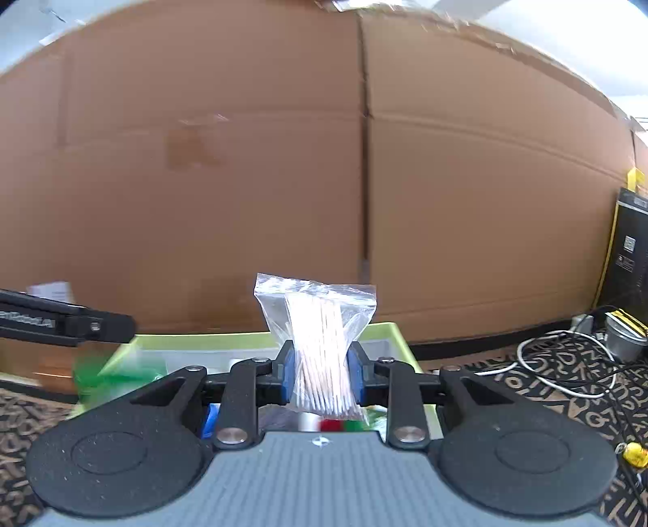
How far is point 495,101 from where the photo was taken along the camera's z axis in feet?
0.92

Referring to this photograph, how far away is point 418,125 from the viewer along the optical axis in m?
0.28

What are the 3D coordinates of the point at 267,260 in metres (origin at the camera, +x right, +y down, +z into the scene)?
(-0.055, -0.015, 0.304)

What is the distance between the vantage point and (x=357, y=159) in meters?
0.29

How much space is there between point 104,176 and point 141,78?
4.32 inches

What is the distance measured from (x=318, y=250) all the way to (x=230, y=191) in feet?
0.35

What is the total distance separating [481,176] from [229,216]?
0.29 m

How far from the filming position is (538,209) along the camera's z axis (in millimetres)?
331

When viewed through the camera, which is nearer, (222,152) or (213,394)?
(213,394)

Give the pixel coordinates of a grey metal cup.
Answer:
(624,341)

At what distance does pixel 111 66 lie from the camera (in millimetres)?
200

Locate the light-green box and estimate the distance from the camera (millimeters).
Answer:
(397, 337), 269 millimeters

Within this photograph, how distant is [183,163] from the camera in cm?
25.6

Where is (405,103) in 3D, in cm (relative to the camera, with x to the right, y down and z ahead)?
(8.8, -18.1, 27.1)

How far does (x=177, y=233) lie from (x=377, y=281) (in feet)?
0.72

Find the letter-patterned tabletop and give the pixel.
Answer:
(527, 393)

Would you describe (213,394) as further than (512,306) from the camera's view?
No

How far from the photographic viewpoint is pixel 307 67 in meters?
0.25

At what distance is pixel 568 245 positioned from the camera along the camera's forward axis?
0.36 metres

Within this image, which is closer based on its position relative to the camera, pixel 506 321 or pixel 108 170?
pixel 108 170
